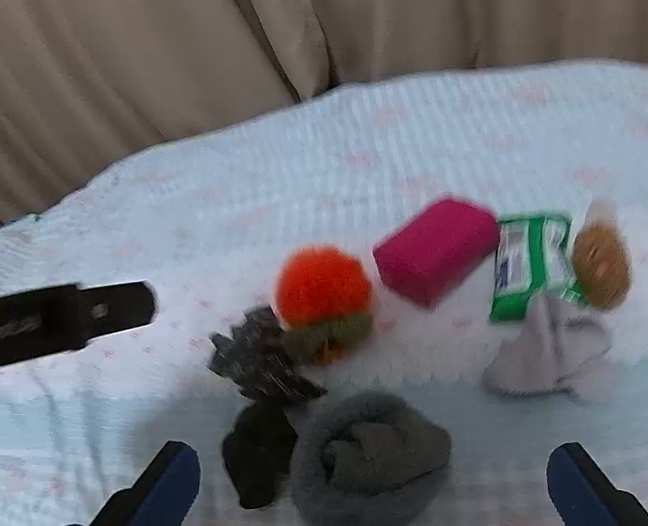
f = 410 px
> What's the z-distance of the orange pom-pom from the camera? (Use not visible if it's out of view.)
28.7 cm
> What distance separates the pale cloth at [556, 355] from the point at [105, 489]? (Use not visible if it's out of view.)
36.4 cm
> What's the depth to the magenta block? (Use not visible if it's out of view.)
29.9 cm
